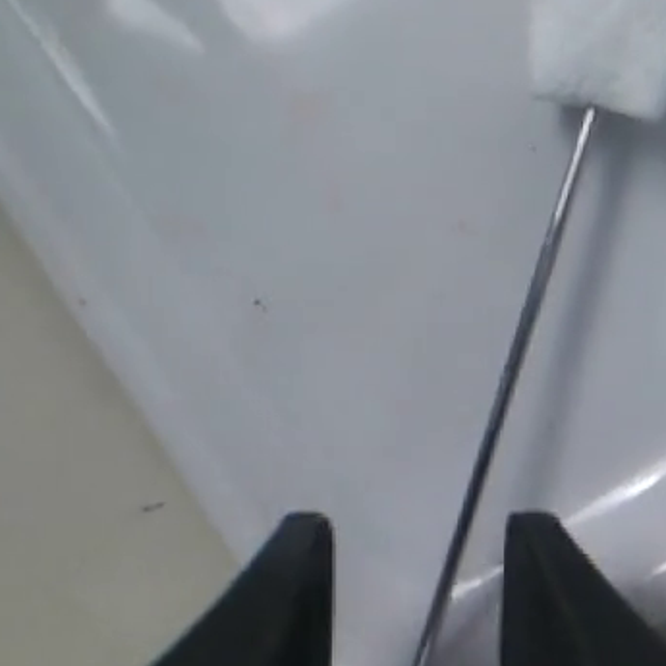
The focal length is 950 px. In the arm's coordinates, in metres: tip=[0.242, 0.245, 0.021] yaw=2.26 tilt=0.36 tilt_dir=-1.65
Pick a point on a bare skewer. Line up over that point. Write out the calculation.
Bare skewer: pixel (514, 350)
Spot straight below the gripper: (467, 512)
Gap right in the picture ≈ 0.007 m
Gap up in the picture ≈ 0.026 m
Picture right, in the arm's axes = (cos(yaw), sin(yaw)) = (cos(2.26), sin(2.26)) = (-0.636, 0.772)
Picture up, in the arm's axes = (-sin(yaw), cos(yaw)) = (-0.772, -0.636)
Move = gap right · picture right + gap up · picture up = 0.007 · (-0.636, 0.772) + 0.026 · (-0.772, -0.636) = (-0.025, -0.011) m
Goal = tip + move = (0.242, 0.245) + (-0.025, -0.011) = (0.217, 0.234) m
Distance to move = √((-0.025)² + (-0.011)²) = 0.027 m
Lined up before moving (within 0.02 m)? 0.027 ≥ 0.02, so no
